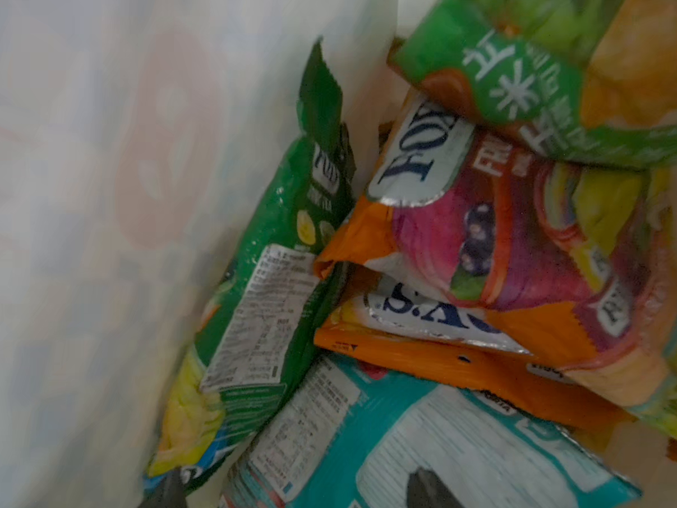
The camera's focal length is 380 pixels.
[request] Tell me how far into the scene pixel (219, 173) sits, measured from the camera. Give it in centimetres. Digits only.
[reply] 10.8
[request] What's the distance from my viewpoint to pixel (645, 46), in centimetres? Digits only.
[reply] 10.0
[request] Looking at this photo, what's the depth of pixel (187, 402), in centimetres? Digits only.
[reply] 12.9
